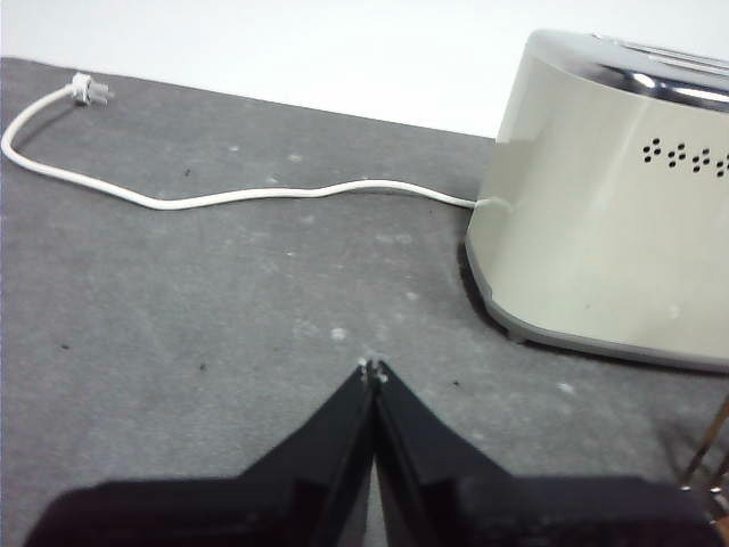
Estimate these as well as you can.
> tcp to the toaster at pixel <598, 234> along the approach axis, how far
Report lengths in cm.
16.8
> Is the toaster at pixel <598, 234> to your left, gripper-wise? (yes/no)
no
